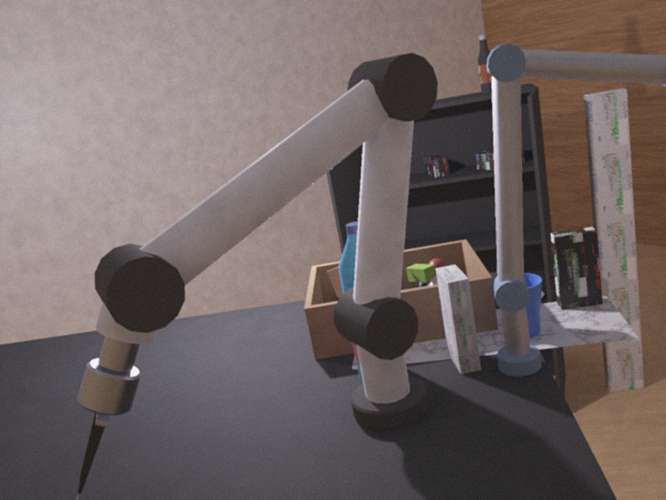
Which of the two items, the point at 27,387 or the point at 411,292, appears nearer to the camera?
the point at 411,292

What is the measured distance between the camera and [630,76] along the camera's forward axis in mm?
998

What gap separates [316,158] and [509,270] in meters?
0.412

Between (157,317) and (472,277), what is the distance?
34.77 inches

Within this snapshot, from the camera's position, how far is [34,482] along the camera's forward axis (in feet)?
3.670

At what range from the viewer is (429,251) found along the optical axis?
63.38 inches

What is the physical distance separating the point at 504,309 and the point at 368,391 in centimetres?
28.0

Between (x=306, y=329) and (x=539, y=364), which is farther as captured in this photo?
(x=306, y=329)

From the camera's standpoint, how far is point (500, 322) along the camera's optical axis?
138.7 cm

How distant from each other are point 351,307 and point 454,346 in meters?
0.259

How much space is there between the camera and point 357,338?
1048 mm

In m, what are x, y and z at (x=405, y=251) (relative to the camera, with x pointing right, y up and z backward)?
(0.185, -0.003, -1.613)

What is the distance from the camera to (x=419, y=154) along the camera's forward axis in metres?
2.896

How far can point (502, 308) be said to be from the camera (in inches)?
44.28

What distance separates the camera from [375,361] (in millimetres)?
1066

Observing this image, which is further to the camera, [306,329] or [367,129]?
[306,329]

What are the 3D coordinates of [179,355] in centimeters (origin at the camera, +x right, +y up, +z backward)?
(-37.6, -25.8, -155.1)
